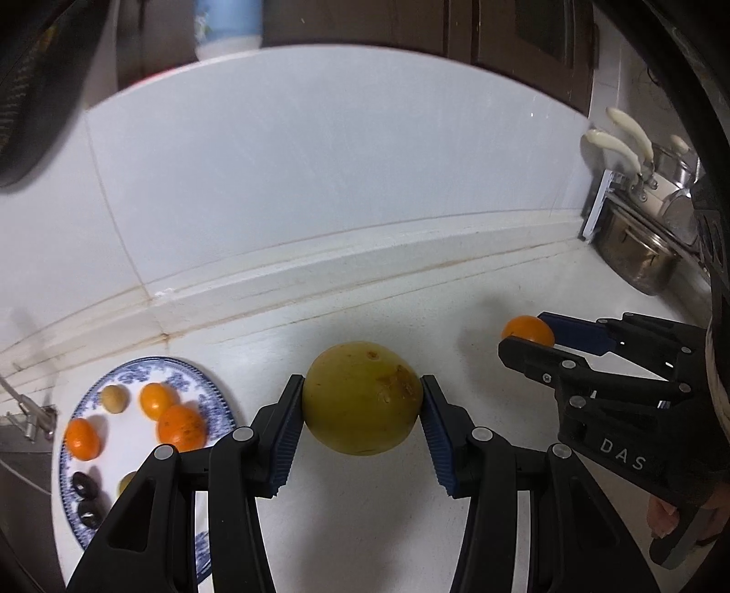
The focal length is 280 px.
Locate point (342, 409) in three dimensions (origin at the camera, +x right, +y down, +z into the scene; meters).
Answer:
(-0.006, 0.033, 0.087)

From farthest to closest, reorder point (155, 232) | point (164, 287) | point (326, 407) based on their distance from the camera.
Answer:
1. point (164, 287)
2. point (155, 232)
3. point (326, 407)

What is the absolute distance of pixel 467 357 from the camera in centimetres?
24.0

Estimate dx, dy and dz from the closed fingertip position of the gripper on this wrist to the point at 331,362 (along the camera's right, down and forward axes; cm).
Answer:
(-1.1, -1.6, -3.2)

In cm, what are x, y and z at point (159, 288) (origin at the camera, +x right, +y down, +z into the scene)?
(-20.3, -2.1, 22.7)

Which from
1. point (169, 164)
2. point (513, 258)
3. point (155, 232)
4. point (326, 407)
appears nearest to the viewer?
point (326, 407)

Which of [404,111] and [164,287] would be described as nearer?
[404,111]

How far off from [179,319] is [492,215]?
1.297 ft

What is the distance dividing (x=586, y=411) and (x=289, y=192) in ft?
0.823

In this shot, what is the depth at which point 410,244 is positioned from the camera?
0.980 feet

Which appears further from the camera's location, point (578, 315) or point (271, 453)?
point (578, 315)

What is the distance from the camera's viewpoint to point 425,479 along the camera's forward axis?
0.539ft

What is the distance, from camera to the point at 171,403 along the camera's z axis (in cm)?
17.7

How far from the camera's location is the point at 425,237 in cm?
30.4

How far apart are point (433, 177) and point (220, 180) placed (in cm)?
20.8

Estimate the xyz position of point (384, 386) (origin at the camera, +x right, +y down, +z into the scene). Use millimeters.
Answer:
(7, 25, 90)

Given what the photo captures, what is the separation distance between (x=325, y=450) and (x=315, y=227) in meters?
0.196

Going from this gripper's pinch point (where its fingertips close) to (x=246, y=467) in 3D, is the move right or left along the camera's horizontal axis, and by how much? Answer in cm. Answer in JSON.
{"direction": "left", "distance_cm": 3.2}

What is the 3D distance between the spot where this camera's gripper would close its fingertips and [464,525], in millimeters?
129

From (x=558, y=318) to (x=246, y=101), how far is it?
26.7cm

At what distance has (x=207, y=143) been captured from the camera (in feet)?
0.545

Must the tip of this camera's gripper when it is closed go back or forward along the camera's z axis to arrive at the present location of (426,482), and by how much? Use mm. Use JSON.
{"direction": "forward", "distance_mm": 32}

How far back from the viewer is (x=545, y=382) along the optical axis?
0.113m

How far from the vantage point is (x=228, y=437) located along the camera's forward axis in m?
0.070

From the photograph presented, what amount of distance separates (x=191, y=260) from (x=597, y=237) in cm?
66.6

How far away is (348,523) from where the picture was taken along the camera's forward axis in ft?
0.467

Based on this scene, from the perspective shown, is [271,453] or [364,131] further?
[364,131]
